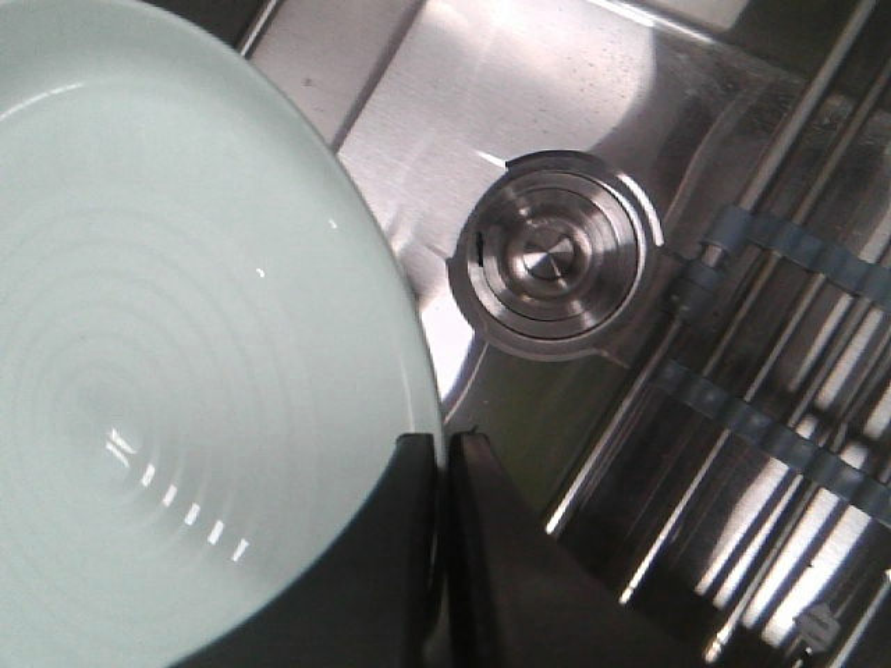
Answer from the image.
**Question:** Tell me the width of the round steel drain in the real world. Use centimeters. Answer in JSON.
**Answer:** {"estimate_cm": 11.8}

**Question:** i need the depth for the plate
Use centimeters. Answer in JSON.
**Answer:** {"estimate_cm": 14.5}

